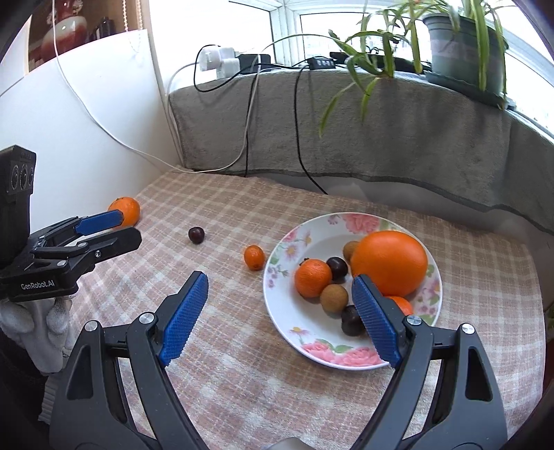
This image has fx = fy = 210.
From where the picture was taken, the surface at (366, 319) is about 8.9 cm away.
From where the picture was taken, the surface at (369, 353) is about 13.4 cm away.
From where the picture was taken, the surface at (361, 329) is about 15.9 cm away.
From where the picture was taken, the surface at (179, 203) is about 37.3 cm away.
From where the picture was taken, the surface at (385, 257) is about 16.0 cm away.
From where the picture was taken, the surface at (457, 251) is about 21.6 cm away.
